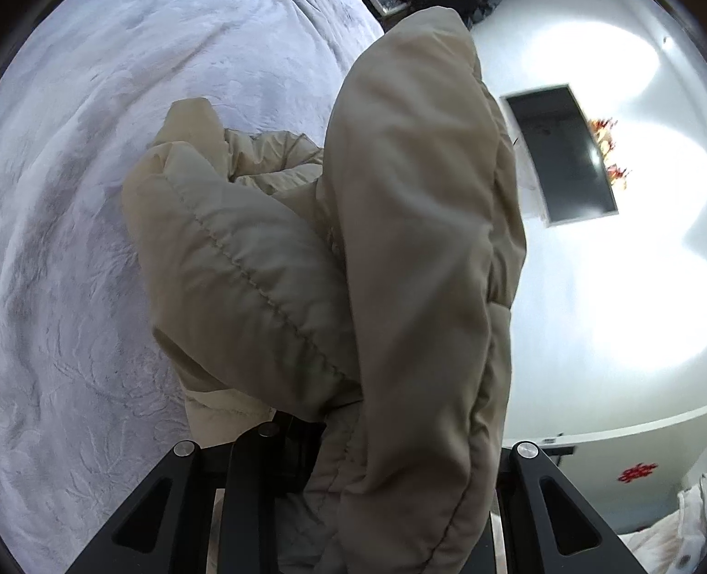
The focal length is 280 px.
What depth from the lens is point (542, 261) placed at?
118.8cm

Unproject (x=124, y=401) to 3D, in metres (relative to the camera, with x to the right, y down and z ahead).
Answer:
(-0.177, 0.084, 0.152)

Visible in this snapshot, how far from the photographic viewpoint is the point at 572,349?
111.9 centimetres

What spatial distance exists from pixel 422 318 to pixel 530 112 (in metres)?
1.66

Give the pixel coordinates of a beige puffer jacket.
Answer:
(400, 265)

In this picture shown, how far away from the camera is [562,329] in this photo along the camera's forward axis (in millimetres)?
1151

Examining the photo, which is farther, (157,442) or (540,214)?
(540,214)

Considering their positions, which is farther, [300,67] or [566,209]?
[566,209]

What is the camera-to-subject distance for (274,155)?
0.31 m

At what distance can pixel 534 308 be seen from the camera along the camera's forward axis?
1.23 metres

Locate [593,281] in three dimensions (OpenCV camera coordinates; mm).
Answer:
(1178, -53, 1034)

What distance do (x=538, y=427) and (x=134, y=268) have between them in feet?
5.93

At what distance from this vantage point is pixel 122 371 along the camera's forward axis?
6.26 inches

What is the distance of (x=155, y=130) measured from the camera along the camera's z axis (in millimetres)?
208

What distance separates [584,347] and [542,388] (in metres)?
0.32

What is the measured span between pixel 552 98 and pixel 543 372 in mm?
1486

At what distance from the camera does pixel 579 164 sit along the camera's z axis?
1003 mm

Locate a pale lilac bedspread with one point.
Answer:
(102, 220)

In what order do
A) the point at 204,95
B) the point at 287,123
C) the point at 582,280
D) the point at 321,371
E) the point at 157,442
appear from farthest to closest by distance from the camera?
1. the point at 582,280
2. the point at 287,123
3. the point at 204,95
4. the point at 157,442
5. the point at 321,371

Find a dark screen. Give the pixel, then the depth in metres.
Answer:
[565,151], 1.031 metres
